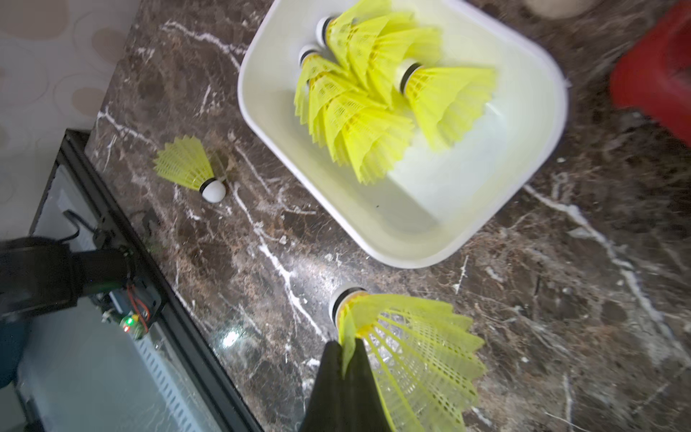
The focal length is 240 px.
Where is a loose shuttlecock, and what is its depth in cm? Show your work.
Location: (190, 168)
Edge pixels: (184, 186), (204, 149)
Apparent span = sqrt((204 - 184)^2 + (186 - 149)^2) = 42 px
Physical span ≈ 5.2 cm
Depth = focal length * physical span / apparent span = 240 * 5.2 / 42 = 29.7 cm
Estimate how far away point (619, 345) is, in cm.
18.1
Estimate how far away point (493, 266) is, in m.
0.21
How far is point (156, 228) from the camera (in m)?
0.38
